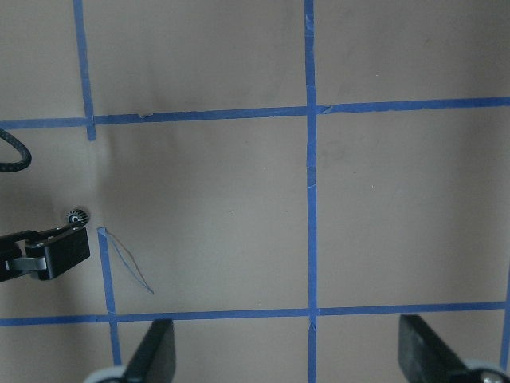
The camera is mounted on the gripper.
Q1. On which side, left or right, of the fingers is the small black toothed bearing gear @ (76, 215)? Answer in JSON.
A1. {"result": "left"}

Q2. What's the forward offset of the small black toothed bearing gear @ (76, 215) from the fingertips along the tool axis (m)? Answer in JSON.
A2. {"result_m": 0.269}

